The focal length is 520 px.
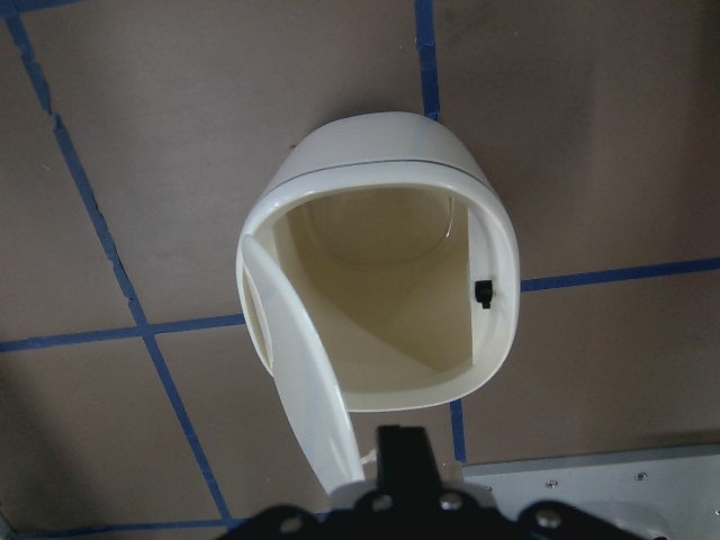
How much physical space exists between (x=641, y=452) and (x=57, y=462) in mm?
554

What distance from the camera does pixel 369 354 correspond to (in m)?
0.303

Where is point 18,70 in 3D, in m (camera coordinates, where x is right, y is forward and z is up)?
(-0.217, 0.322, 0.123)

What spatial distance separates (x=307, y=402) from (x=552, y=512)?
0.359ft

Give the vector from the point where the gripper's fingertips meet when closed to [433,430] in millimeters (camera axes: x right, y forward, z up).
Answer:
(49, 308, -87)

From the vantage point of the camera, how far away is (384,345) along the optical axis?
31.0 centimetres

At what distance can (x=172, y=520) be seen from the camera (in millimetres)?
543

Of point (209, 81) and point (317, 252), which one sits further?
point (317, 252)

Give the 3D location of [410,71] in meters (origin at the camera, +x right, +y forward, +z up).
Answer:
(0.026, 0.317, 0.119)

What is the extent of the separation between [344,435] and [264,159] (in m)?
0.225

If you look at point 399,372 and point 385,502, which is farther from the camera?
point 399,372

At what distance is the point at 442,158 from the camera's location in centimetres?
22.8

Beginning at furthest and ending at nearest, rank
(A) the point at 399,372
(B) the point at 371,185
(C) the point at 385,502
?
(A) the point at 399,372 → (B) the point at 371,185 → (C) the point at 385,502

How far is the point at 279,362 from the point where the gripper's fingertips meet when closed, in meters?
0.080

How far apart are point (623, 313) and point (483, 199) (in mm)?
244

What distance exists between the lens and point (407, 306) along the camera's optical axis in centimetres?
34.1

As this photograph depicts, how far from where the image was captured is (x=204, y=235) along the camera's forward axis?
0.377m

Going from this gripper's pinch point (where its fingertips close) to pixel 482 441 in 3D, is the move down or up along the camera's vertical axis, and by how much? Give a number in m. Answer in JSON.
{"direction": "down", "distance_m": 0.099}

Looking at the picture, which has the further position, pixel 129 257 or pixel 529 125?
pixel 129 257

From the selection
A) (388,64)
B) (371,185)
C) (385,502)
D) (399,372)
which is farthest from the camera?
(388,64)

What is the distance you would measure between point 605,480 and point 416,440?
42.7 centimetres

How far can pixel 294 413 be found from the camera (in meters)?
0.216

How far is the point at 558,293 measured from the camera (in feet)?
1.285

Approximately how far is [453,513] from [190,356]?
0.365 meters

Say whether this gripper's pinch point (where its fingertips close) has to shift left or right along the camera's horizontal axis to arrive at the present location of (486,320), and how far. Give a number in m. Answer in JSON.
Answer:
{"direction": "right", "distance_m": 0.046}

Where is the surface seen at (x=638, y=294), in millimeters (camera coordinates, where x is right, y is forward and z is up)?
(204, 390, -21)

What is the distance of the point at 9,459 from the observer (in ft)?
1.660
